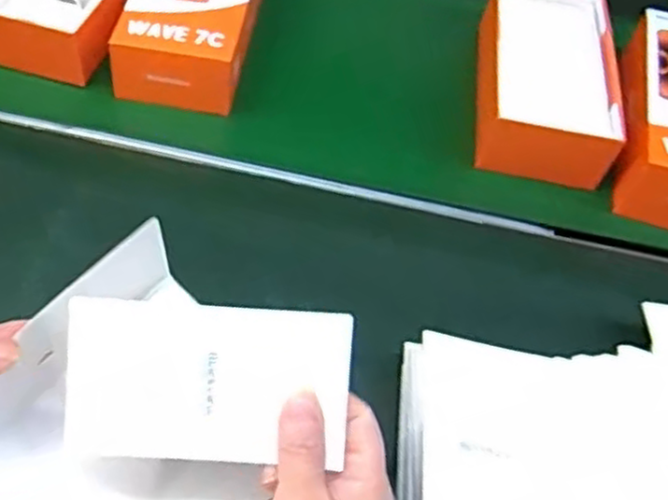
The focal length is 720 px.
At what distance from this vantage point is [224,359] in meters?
0.31

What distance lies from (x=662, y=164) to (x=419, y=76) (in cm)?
22.6

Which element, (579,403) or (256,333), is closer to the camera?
(256,333)

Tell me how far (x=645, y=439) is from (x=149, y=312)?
24.8cm

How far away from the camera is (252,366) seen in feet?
1.01

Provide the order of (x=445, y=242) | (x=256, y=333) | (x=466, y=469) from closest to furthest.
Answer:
(x=256, y=333)
(x=466, y=469)
(x=445, y=242)

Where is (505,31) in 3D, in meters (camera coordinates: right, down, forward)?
(0.133, -0.173, 0.576)

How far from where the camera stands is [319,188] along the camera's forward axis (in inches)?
20.18

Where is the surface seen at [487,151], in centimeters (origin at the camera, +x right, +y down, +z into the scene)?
(10.9, -7.3, 53.9)

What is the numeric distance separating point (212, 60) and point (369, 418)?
0.988 ft

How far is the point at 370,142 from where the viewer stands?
2.124 feet

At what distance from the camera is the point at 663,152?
50.4 cm

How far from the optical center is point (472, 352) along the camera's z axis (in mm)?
405

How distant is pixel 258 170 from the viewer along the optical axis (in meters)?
0.52

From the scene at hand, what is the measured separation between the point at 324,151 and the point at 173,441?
0.38 meters

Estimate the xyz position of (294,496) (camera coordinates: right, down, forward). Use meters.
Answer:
(-0.017, 0.096, 0.289)

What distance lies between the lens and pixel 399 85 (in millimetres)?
654

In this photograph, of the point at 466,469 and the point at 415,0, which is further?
the point at 415,0

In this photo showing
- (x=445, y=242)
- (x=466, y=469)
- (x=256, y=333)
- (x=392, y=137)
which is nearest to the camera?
(x=256, y=333)

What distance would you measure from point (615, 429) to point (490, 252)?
14.5 cm

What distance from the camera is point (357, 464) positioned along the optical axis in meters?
0.31

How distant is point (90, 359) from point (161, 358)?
1.22 inches

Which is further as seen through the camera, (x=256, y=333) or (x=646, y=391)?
(x=646, y=391)
